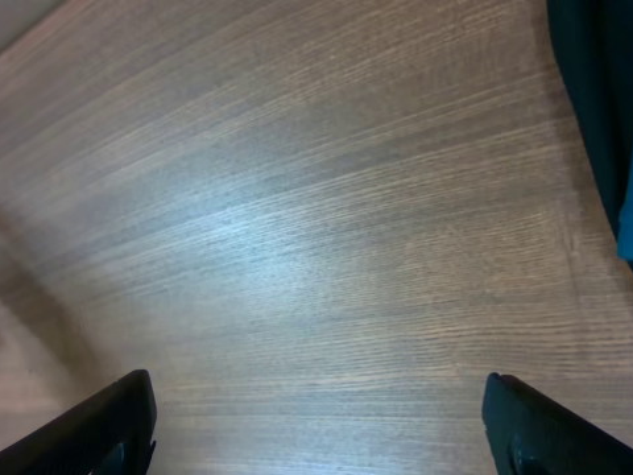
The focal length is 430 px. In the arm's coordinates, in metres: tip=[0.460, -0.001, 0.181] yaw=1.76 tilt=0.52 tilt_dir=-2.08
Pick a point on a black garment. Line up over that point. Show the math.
Black garment: pixel (603, 31)
Spot straight below the gripper: (451, 264)
Offset right in the picture ≈ 0.072 m
Offset up in the picture ≈ 0.126 m
Picture right, in the arm's axes = (cos(yaw), sin(yaw)) = (cos(1.76), sin(1.76)) = (-0.188, 0.982)
Picture up, in the arm's axes = (-sin(yaw), cos(yaw)) = (-0.982, -0.188)
Move = offset right × picture right + offset up × picture up = 0.072 × (-0.188, 0.982) + 0.126 × (-0.982, -0.188) = (-0.137, 0.047) m
Target = tip + move = (0.460, -0.001) + (-0.137, 0.047) = (0.323, 0.046) m
Distance to move = √((-0.137)² + 0.047²) = 0.145 m
Already lined up (within 0.02 m)? 0.145 ≥ 0.02, so no
